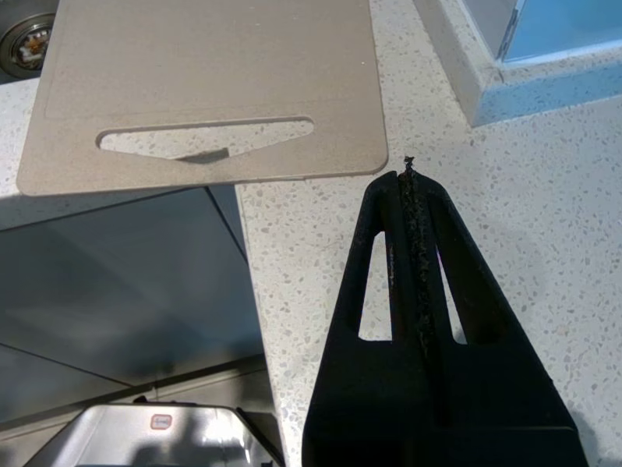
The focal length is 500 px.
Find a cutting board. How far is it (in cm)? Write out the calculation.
Location: (206, 40)
Opposite edges: (45, 60), (374, 41)
Apparent size = sqrt((374 - 45)**2 + (60 - 41)**2) = 330 px
Physical size ~ 25.4 cm
Depth = focal length * physical size / apparent size = 500 * 25.4 / 330 = 38.5 cm
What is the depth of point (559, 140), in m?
0.36
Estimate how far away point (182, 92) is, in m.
0.37
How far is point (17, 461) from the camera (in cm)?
108.1
